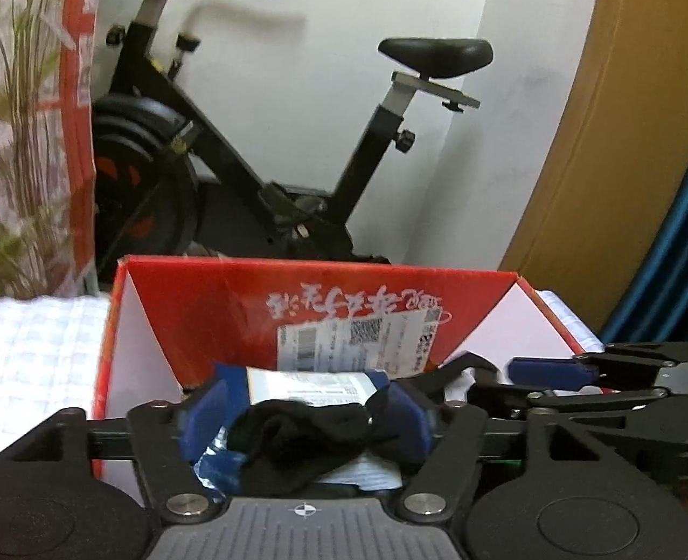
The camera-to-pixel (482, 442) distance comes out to 82 mm.
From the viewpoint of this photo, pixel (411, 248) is 1314 mm away.
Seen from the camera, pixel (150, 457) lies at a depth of 68 mm.
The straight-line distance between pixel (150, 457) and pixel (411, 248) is 1280 mm.
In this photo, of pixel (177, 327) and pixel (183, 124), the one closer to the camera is pixel (177, 327).
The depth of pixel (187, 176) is 856 mm.
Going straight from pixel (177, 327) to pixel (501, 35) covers 1025 mm.
